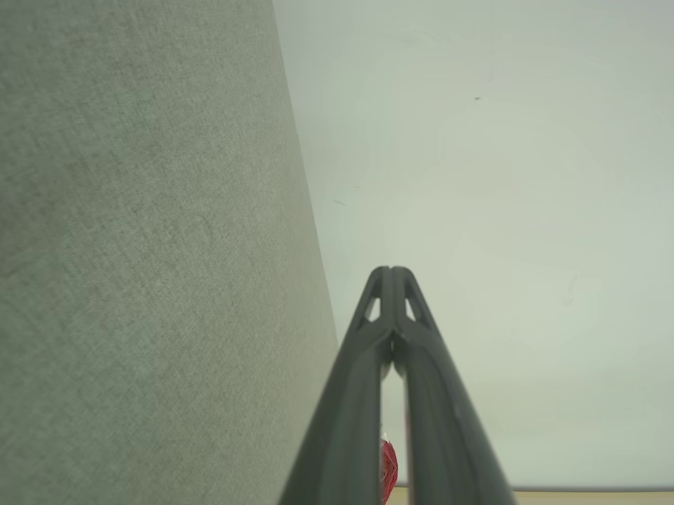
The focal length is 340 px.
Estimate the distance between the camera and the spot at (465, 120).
493 mm
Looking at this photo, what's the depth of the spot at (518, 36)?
442 mm
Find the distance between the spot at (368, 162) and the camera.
554 mm
